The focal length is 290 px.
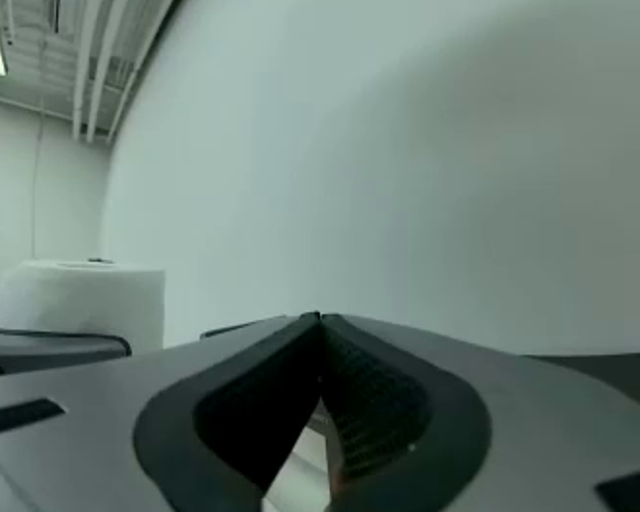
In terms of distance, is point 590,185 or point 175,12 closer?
point 590,185

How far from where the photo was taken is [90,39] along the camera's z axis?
53.70 inches

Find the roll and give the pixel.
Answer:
(80, 301)

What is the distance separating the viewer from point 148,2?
1201 millimetres

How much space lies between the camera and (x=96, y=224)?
3012mm

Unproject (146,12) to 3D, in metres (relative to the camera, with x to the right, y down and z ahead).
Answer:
(-1.157, -1.479, 1.277)

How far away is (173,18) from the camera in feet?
4.164

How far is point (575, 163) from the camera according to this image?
0.443ft

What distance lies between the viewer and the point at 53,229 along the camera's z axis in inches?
108.03

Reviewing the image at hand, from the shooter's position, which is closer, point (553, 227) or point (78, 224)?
point (553, 227)

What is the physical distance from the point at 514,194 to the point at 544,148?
0.035 meters

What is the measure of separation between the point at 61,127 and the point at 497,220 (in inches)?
176.45

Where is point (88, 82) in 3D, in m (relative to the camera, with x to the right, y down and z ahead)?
(-2.206, -1.458, 1.965)

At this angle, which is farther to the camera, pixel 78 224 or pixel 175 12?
pixel 78 224

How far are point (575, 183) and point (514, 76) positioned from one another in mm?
83

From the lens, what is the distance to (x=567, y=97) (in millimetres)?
131

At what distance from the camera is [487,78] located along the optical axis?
6.50 inches
